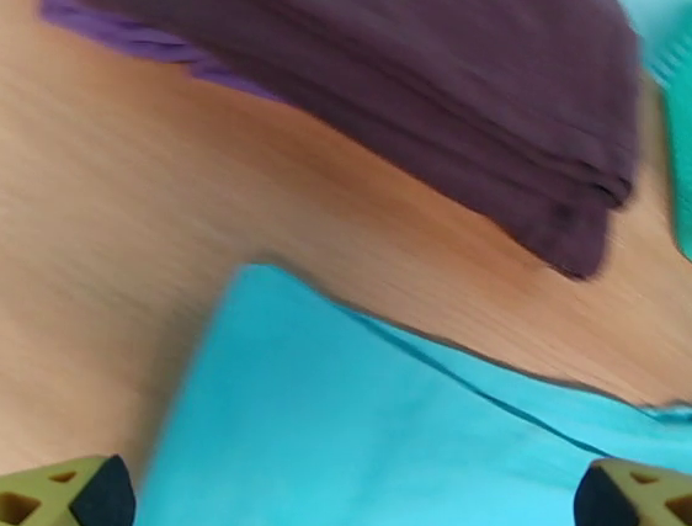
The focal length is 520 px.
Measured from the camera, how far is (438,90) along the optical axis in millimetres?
211

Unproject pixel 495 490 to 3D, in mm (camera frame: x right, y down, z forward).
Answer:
(69, 106, 216)

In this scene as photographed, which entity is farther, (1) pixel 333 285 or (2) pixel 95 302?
(1) pixel 333 285

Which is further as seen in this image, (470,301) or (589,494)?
(470,301)

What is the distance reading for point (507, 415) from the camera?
0.746ft

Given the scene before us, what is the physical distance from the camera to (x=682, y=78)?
377mm

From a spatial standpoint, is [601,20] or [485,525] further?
[601,20]

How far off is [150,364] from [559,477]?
202mm

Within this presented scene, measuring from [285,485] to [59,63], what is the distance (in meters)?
0.210

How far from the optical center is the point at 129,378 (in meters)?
0.179

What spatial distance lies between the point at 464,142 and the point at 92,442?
0.195 m

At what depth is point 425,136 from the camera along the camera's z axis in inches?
8.34

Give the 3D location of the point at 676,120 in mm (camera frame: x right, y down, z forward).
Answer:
(294, -125, 376)

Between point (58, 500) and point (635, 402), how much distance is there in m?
0.311

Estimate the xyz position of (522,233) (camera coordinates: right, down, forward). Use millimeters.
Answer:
(83, -14, 234)

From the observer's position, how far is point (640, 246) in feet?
1.044

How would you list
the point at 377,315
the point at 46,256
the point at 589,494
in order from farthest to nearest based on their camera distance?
the point at 377,315, the point at 46,256, the point at 589,494

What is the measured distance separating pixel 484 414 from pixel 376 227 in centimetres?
10.0

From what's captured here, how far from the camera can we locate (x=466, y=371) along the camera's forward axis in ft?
0.749

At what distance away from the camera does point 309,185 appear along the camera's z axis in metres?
0.232

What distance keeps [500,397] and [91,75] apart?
9.51 inches

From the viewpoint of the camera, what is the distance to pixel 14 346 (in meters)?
0.163

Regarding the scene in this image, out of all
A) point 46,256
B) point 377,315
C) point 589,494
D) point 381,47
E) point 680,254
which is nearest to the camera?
point 589,494
